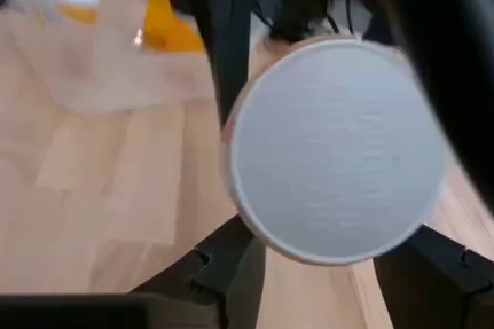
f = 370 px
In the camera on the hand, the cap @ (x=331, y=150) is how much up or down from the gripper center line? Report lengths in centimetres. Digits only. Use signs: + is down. -3.2
